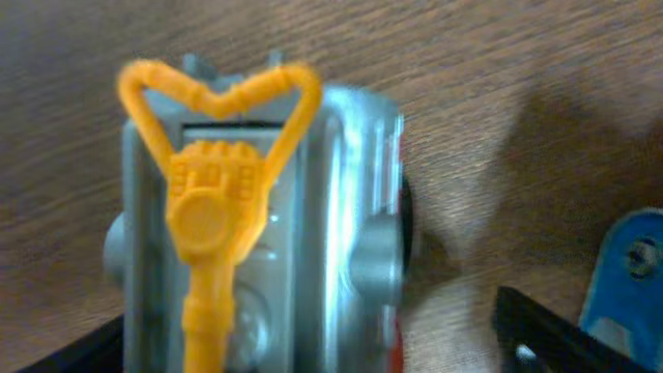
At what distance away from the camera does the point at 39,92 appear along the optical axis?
0.12m

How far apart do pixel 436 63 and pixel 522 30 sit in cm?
2.9

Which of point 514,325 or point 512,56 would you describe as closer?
point 514,325

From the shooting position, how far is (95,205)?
0.12m

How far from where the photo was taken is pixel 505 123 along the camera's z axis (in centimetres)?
11.0

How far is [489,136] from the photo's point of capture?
0.11 meters

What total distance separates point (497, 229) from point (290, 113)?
0.300 feet

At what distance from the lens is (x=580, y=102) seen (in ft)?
0.35

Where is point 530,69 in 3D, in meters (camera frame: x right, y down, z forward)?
(0.066, -0.038, 0.109)

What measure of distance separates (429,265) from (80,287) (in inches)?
5.05

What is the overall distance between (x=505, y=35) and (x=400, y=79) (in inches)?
1.44

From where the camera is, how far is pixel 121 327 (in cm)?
7.0

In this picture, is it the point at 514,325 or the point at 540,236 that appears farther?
the point at 540,236

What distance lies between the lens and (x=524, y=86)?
0.358 ft

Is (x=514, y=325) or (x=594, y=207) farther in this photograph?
(x=594, y=207)

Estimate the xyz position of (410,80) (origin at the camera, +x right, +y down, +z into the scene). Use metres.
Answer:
(0.028, -0.035, 0.112)

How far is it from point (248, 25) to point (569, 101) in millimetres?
110

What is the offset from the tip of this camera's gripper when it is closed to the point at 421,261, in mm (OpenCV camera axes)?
(31, -9, 19)

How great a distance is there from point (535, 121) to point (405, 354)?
89mm

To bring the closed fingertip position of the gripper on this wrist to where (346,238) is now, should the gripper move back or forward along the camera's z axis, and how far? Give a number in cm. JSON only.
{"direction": "back", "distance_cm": 4.0}

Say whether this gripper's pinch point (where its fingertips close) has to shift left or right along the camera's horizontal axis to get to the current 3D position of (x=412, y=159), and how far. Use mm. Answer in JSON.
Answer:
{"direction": "right", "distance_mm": 28}

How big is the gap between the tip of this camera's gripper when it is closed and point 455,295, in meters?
0.05

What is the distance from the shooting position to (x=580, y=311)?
0.11m

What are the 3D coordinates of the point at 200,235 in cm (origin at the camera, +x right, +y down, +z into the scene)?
(-1.7, 0.7, 4.4)

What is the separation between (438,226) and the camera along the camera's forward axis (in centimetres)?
11.3
